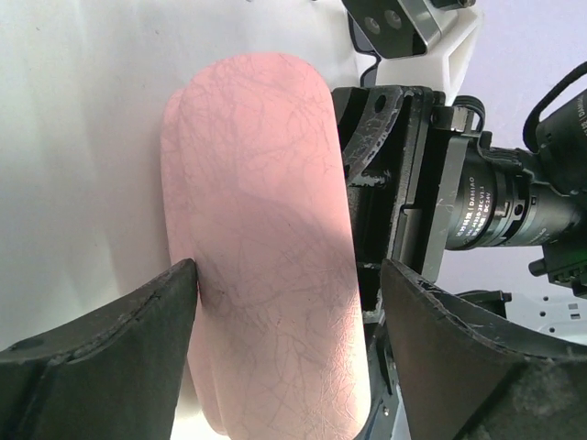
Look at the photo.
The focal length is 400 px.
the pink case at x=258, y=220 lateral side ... left
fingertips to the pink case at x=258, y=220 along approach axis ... 0.007 m
